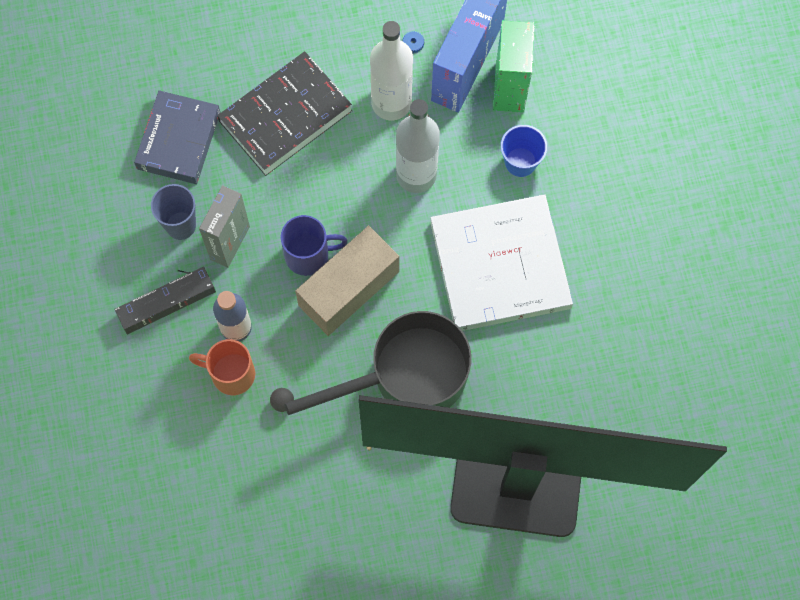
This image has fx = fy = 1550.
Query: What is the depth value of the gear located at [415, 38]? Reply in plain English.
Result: The camera is 2.96 m from the gear located at [415, 38].
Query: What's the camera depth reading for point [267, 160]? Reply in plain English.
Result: The camera is 2.86 m from point [267, 160].
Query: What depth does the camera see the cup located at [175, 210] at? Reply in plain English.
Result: It's about 2.85 m away.
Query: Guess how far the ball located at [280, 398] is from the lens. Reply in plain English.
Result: 2.72 m.
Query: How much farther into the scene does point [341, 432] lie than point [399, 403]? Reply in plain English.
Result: Close to 0.48 m.
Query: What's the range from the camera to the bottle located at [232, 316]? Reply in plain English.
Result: Looks like 2.67 m.
